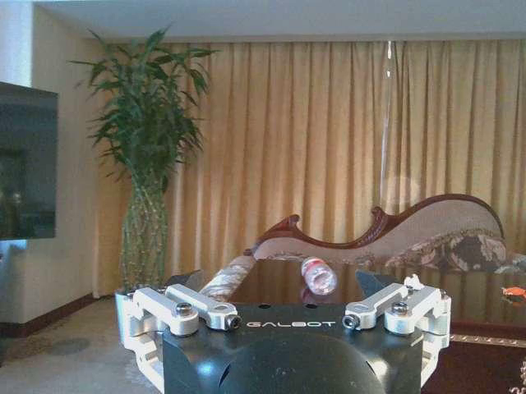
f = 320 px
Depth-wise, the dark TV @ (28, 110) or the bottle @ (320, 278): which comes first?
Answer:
the bottle
